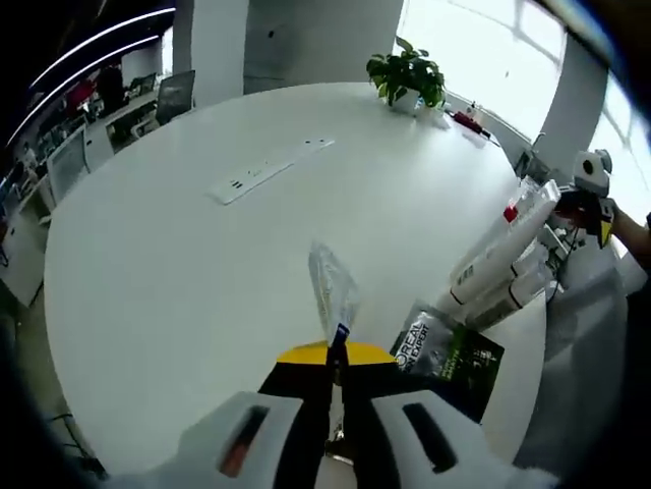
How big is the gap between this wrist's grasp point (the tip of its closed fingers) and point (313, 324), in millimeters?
84

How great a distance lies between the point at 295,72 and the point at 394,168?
9.369 ft

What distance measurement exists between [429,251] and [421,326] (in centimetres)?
11.5

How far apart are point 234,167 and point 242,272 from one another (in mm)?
227

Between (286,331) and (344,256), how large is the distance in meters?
0.112

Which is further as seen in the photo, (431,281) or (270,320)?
(431,281)

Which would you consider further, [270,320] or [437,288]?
[437,288]

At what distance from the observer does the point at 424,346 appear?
0.193 m

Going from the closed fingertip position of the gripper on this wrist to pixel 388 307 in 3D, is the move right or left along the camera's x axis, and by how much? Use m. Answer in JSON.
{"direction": "right", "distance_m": 0.067}

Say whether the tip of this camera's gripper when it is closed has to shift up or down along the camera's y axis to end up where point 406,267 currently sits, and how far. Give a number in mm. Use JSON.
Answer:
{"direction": "up", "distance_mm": 22}

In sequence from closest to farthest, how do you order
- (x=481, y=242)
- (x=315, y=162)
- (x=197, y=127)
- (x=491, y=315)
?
(x=491, y=315) < (x=481, y=242) < (x=315, y=162) < (x=197, y=127)

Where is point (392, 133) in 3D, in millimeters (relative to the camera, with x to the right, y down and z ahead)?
(186, -329, 559)

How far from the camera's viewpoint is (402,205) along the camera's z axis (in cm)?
33.7

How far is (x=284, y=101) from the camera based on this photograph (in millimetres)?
674

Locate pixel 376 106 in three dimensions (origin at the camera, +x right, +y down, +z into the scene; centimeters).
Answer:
(20.6, -60.2, 78.1)

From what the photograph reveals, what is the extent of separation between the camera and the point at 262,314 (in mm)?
200

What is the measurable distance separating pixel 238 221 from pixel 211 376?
0.644 feet

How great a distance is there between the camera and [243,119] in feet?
1.694

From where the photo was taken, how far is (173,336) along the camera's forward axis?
0.166 m

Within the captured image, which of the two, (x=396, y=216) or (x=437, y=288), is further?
(x=396, y=216)

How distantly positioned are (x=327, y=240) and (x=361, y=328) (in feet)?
0.380

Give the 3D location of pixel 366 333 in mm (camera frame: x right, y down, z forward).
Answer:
(38, 89, 202)

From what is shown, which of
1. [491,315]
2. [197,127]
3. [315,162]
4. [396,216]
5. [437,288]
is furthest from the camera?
[197,127]

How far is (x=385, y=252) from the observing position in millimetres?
270

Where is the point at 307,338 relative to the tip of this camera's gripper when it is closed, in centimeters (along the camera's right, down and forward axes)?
(-1.8, 4.0, 6.8)

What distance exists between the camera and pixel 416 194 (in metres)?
0.365

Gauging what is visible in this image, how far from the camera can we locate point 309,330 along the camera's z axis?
0.647 ft
